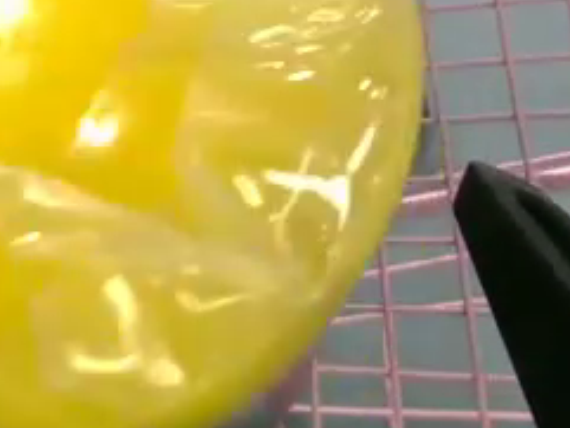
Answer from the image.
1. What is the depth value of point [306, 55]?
0.063 metres
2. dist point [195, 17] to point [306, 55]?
0.009 metres
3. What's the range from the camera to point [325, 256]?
0.060 metres
